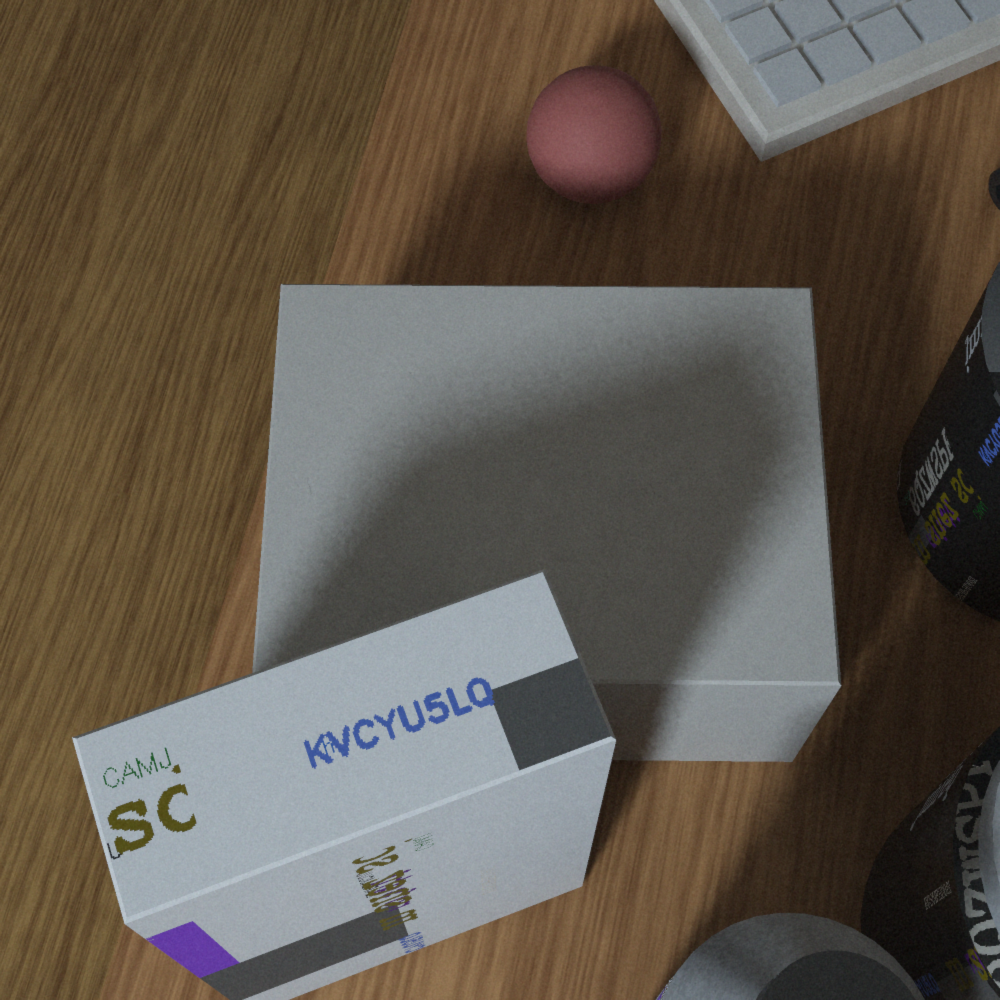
Q1. Could you tell me how far apart the point at x=897, y=446 and the box at x=357, y=795 really are? Report lengths in centimeters.
A1. Approximately 25.7 centimetres.

Q2. From the camera, how far is the box at x=357, y=795? Report lengths in centimeters.
A2. Approximately 30.0 centimetres.

Q3. Compare the depth of the point at x=145, y=367 and the point at x=997, y=982; which is closer to the camera?
A3. The point at x=997, y=982.

Q4. Which of the two, the point at x=902, y=38 or the point at x=176, y=79, is further from the camera?
A4. The point at x=176, y=79.

Q5. Can you tell how far the point at x=897, y=446 is from the camera? Report lengths in centimeters.
A5. Approximately 49.9 centimetres.

